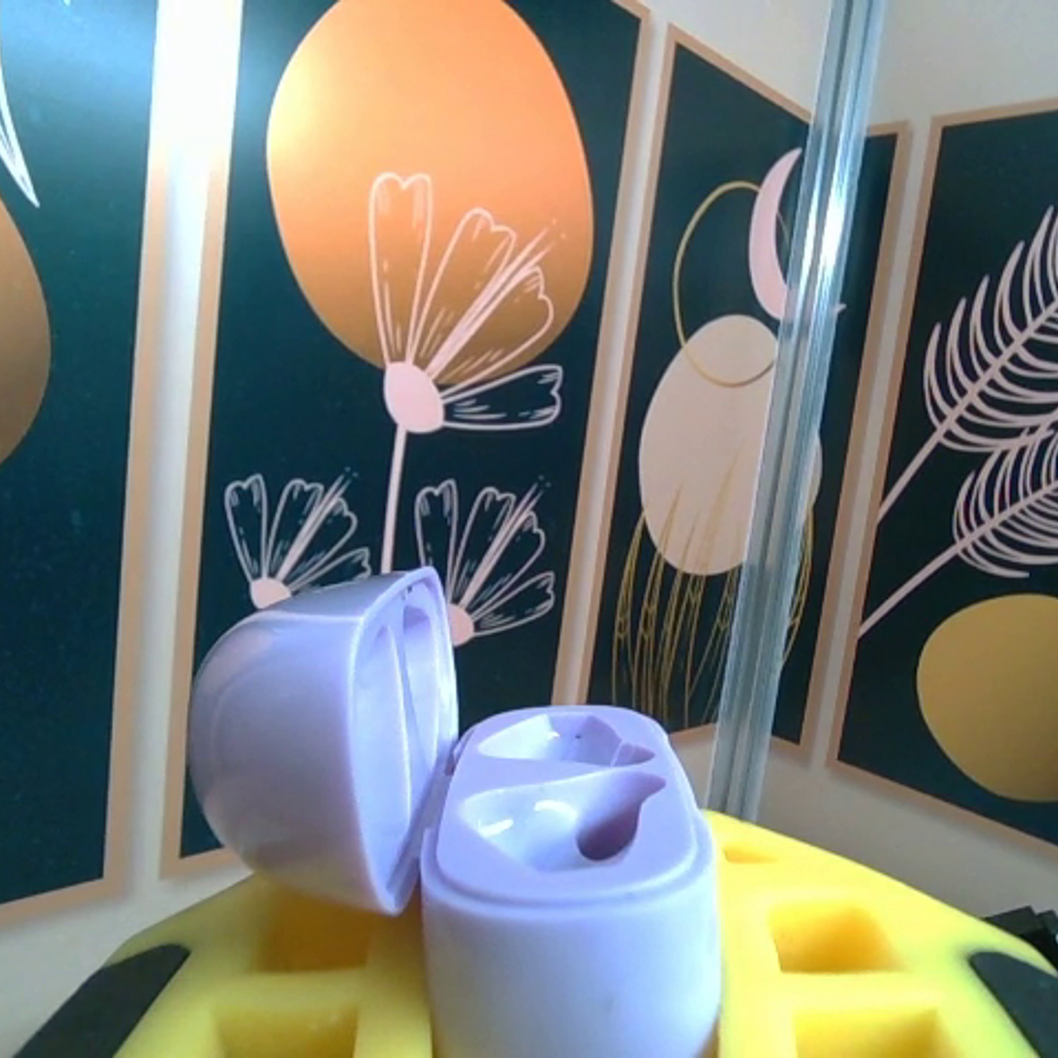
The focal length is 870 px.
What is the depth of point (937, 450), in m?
0.80
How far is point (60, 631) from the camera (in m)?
0.47
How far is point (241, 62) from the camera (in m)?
0.48
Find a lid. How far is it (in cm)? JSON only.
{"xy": [322, 710], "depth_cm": 6.1}
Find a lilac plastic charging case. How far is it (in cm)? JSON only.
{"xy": [554, 838], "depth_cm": 6.9}
